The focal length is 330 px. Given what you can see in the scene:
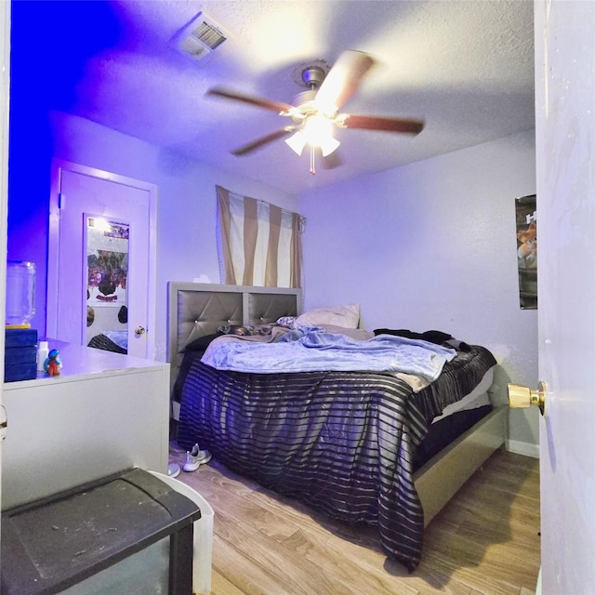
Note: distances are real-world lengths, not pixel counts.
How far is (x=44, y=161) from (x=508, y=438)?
13.2 ft

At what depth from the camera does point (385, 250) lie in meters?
3.46

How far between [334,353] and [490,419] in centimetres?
123

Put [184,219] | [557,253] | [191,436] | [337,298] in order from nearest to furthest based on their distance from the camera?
[557,253] < [191,436] < [184,219] < [337,298]

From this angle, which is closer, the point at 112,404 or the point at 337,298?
the point at 112,404

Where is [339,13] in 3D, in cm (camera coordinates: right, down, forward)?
(20, -136, 159)

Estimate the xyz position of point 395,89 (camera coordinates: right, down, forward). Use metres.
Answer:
(0.62, -1.32, 2.11)

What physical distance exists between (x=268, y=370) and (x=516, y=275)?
2.18 m

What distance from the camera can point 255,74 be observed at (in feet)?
6.57

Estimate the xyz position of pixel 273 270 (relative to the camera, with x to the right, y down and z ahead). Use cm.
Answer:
(-27, -32, 382)

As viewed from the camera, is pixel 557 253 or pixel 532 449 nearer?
pixel 557 253

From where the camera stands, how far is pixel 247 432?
2.00 metres

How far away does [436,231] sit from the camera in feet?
10.3

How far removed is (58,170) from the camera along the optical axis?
90.7 inches

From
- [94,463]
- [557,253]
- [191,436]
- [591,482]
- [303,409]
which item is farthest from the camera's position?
[191,436]

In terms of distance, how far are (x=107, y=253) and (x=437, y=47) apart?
256 centimetres

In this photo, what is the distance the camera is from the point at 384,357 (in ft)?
6.15

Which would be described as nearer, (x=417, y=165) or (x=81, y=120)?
(x=81, y=120)

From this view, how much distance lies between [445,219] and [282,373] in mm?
2184

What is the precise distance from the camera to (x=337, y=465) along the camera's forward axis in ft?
5.24

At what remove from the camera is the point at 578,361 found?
406 mm

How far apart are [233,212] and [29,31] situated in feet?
6.44

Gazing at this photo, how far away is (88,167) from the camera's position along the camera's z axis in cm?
247
